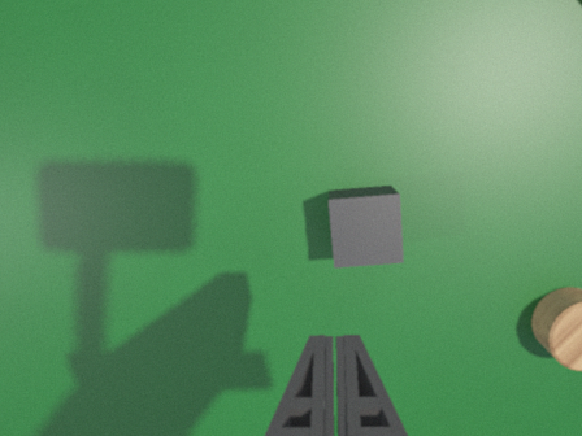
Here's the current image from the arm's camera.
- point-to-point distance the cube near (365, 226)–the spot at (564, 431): 17.5 centimeters.
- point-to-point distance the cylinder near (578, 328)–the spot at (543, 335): 1.6 centimeters.
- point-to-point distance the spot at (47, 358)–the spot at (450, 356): 22.4 centimeters.
